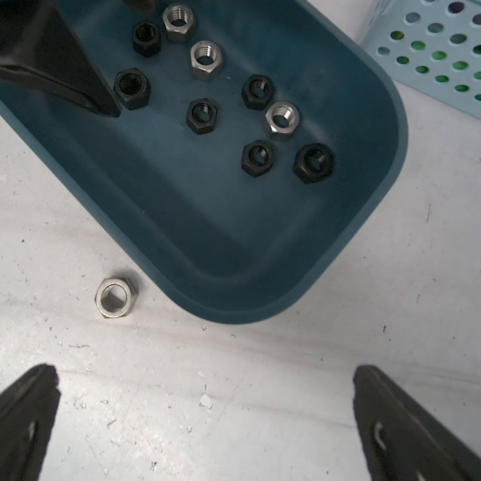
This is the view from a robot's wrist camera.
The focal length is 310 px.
### If one sentence says the lone nut at (x=115, y=297) is not left of centre and another says the lone nut at (x=115, y=297) is not right of centre, which sentence is wrong, the second or the first?
the first

### When laying out callouts, which side of the lone nut at (x=115, y=297), left or right, is farther from the gripper?
left

